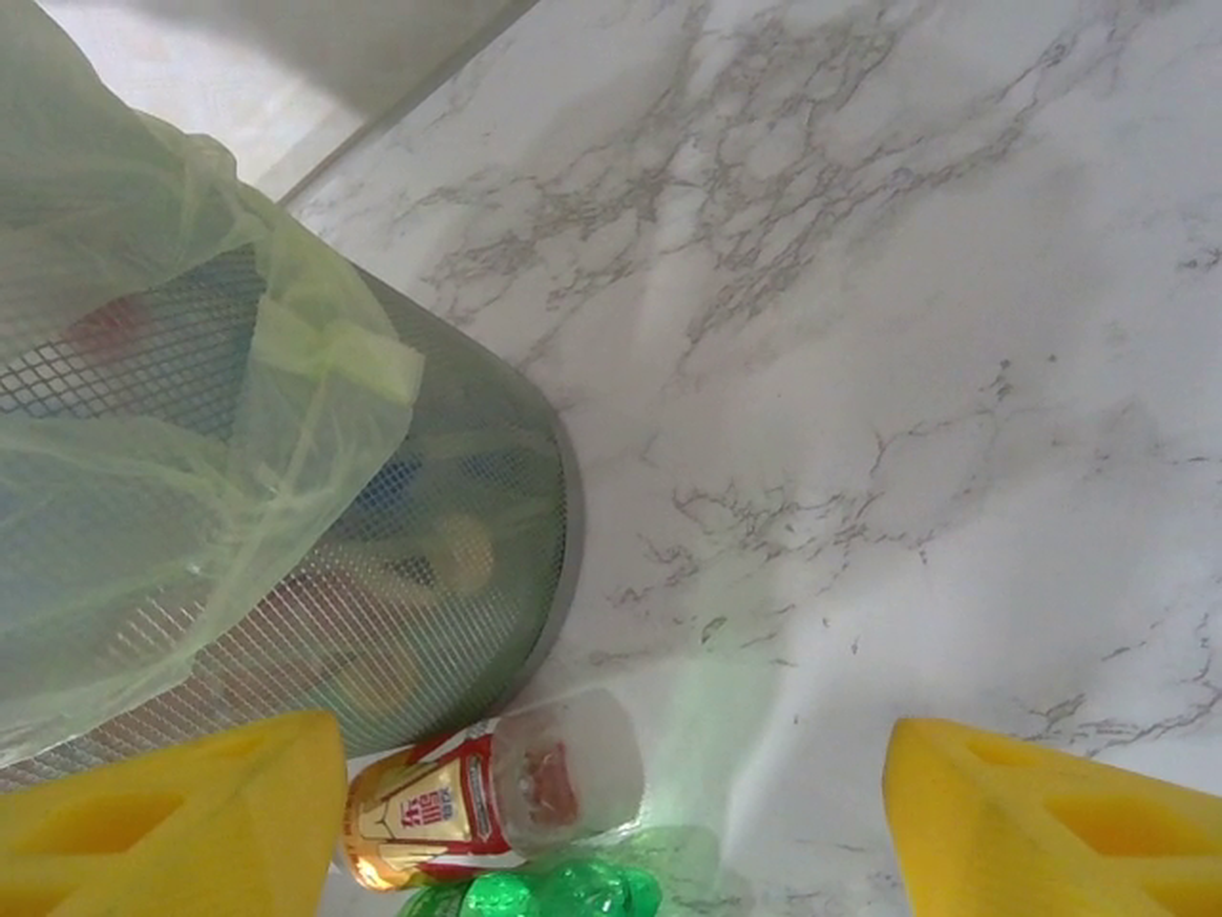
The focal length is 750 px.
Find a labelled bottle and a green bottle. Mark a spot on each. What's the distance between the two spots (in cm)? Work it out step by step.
Labelled bottle: at (485, 797), depth ≈ 29.5 cm
Green bottle: at (583, 887), depth ≈ 28.5 cm
Difference across the image ≈ 4.9 cm
Depth difference = 29.5 − 28.5 = 1.0 cm
Total distance = √(difference across the image² + depth difference²) = √(4.9² + 1.0²) = 5.0 cm
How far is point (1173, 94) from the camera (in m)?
0.28
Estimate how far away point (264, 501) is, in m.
0.20
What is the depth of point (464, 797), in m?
0.30
